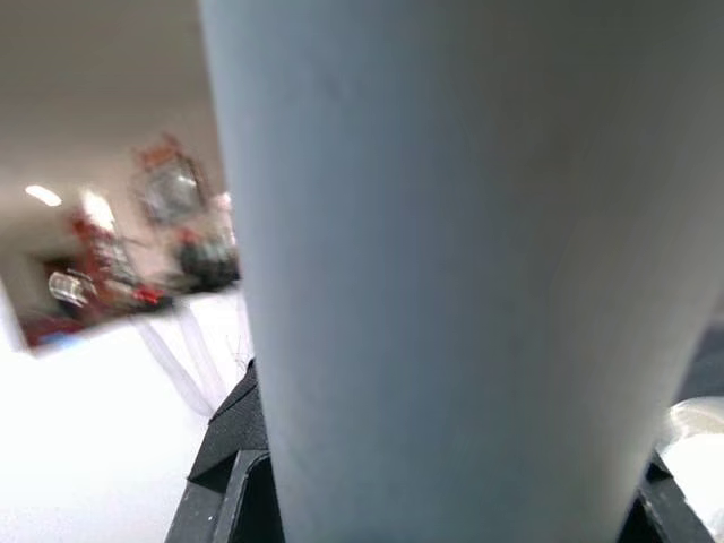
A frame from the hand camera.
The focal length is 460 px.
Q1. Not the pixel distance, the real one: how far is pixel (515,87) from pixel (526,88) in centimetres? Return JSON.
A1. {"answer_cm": 0.1}

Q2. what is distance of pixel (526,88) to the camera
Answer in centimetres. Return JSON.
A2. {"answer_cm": 3.9}

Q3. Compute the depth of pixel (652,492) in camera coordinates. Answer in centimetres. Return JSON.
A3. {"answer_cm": 6.3}

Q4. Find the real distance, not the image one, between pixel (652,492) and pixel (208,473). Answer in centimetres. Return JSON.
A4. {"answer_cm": 6.3}

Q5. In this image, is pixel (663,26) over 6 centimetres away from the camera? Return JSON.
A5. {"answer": false}

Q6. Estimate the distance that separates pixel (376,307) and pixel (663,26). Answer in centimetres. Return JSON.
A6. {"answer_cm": 3.5}

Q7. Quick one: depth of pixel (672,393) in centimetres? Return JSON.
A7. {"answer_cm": 5.7}

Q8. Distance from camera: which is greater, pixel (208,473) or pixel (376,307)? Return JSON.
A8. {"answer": "pixel (208,473)"}

